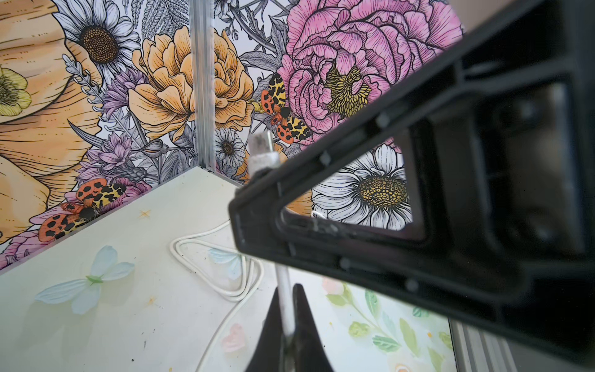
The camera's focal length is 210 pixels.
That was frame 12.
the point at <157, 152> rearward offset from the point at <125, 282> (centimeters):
17.8
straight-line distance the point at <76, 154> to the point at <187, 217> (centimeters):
22.3
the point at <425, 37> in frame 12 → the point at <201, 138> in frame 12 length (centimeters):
58.3
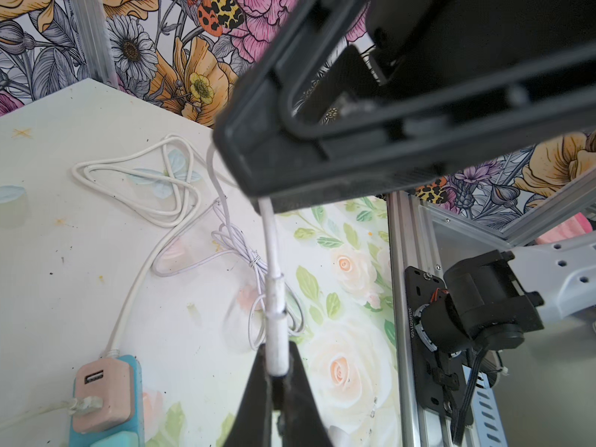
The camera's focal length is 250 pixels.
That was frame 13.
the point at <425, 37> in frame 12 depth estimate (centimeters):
33.7
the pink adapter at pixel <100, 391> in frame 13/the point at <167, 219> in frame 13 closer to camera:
pink adapter at pixel <100, 391> in frame 13
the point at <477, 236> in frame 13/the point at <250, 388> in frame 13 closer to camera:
point at <250, 388> in frame 13
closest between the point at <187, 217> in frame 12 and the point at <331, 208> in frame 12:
point at <187, 217> in frame 12
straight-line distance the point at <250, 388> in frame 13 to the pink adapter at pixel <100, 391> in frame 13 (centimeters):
18.2
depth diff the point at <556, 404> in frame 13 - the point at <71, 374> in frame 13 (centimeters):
17.3
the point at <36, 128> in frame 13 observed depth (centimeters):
38.5
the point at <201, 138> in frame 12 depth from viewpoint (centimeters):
63.7
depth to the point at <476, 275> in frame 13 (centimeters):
30.3
